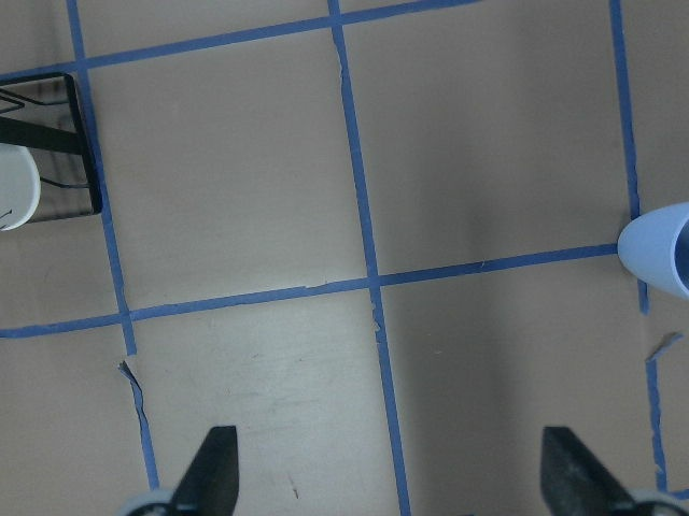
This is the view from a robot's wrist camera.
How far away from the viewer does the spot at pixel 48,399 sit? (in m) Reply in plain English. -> Along the camera's viewing axis, the spot at pixel 48,399 is 0.482 meters out.
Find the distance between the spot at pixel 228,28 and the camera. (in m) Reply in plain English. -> From the viewpoint of this photo, the spot at pixel 228,28 is 0.445 meters away.
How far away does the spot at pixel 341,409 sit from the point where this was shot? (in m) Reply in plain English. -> From where the picture was taken, the spot at pixel 341,409 is about 0.469 meters away.
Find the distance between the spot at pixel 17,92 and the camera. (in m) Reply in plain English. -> The camera sees the spot at pixel 17,92 at a depth of 0.448 meters.
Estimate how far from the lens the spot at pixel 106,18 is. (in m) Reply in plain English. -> The spot at pixel 106,18 has a depth from the camera of 0.449 meters.
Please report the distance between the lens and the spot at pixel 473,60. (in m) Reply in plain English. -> The spot at pixel 473,60 lies at roughly 0.437 meters from the camera.
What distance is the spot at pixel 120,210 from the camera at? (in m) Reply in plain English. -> The z-distance from the camera to the spot at pixel 120,210 is 0.463 meters.
